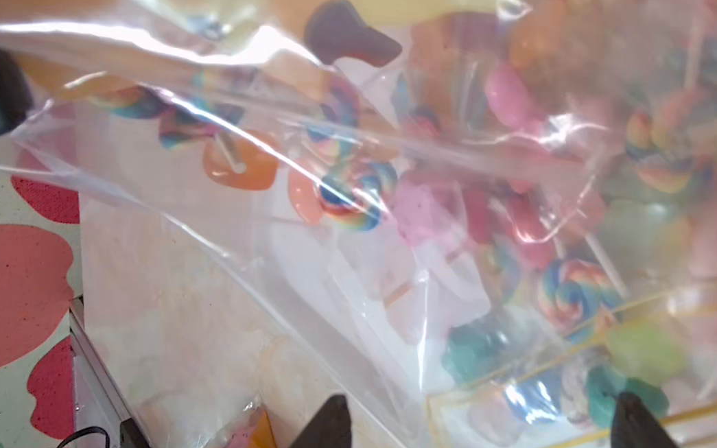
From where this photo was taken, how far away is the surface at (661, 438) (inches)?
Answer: Its depth is about 3.0in.
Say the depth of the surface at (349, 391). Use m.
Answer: Roughly 0.270m from the viewpoint.
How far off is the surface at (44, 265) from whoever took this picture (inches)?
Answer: The camera is 28.2in from the surface at (44, 265).
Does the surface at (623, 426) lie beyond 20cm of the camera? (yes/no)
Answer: no
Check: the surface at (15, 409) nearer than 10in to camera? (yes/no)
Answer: no
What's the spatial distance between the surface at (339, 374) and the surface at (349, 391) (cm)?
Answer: I get 1.0cm.
